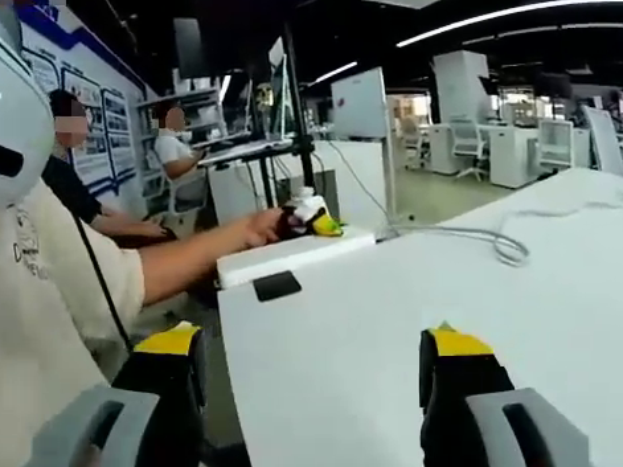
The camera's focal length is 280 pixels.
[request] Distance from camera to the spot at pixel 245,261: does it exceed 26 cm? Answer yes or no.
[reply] Yes
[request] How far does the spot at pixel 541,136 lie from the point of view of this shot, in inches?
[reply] Somewhere near 94 in.
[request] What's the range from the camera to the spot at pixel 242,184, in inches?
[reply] 63 in from the camera.
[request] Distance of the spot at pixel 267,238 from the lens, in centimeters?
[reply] The camera is 47 cm from the spot at pixel 267,238.
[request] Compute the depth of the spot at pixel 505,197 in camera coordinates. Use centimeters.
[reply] It's 49 cm away.
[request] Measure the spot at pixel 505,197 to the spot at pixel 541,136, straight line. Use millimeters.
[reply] About 3255 mm, straight-line.
